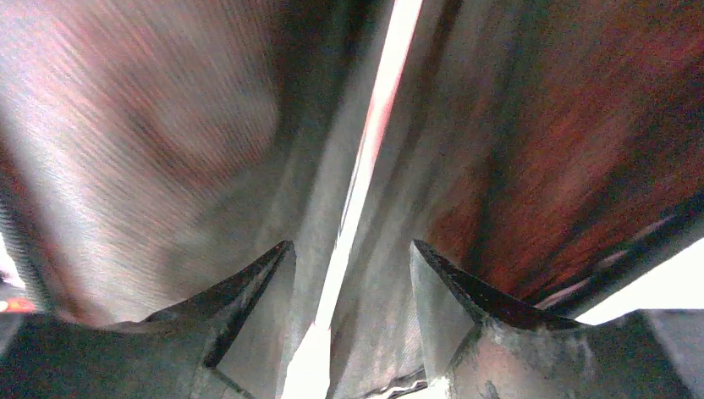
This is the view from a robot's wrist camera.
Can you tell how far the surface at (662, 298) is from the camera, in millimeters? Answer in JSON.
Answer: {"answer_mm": 144}
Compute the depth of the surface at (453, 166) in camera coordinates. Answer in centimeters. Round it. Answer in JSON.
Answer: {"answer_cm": 15}
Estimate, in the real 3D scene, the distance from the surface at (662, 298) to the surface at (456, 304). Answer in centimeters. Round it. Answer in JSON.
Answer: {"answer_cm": 12}
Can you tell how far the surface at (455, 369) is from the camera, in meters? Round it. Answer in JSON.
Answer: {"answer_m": 0.08}
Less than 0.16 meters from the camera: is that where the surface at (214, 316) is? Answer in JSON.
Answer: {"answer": true}
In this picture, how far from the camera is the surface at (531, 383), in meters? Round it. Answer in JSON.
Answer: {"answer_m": 0.05}
